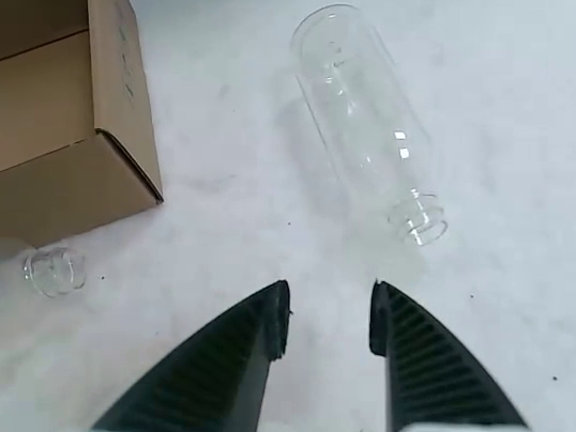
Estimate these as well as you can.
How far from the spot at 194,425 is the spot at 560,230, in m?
0.162 meters.
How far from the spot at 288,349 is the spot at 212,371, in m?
0.087 meters.
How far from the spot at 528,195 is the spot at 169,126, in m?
0.172 meters.
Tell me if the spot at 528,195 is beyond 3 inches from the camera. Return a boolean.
True
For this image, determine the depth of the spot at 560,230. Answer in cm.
18.4 centimeters.
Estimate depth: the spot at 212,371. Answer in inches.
3.9 inches.
